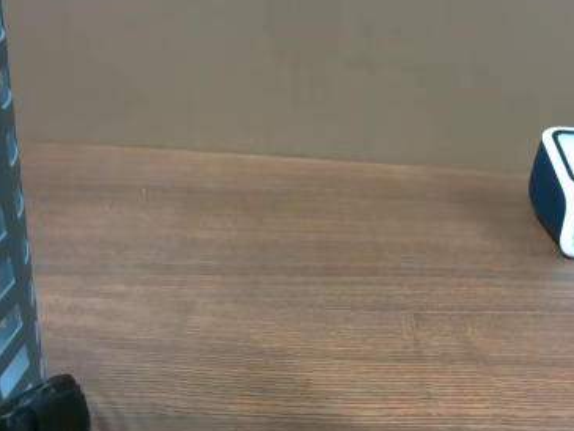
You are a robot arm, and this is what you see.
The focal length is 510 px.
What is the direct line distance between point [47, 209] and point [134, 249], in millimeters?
112 millimeters

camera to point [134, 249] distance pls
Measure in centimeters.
44.6 centimeters

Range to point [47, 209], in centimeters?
50.1 centimeters

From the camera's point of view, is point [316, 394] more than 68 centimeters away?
no

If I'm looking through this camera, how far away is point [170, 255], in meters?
0.439 meters

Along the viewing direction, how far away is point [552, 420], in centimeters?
28.9 centimeters

